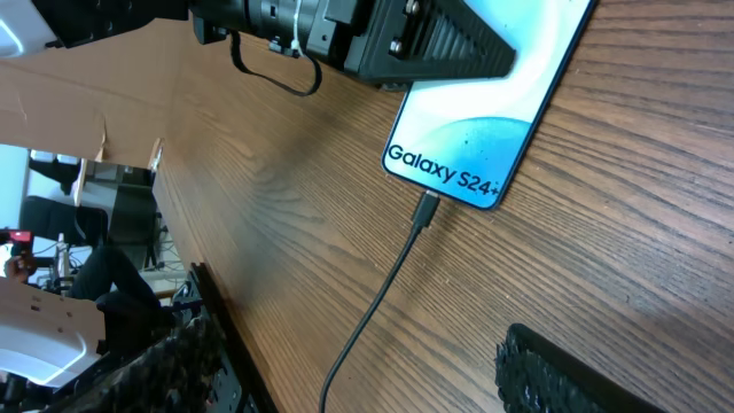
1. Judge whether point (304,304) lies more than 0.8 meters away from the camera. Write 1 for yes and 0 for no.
0
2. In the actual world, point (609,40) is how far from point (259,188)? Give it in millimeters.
My estimate is 383 millimeters.
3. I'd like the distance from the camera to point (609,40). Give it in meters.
It's roughly 0.194 meters from the lens.
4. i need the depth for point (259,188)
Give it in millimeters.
467 millimeters or so.
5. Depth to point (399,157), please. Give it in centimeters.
Point (399,157) sits about 27.9 centimeters away.
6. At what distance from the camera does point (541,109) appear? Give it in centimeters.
Close to 21.2 centimeters.
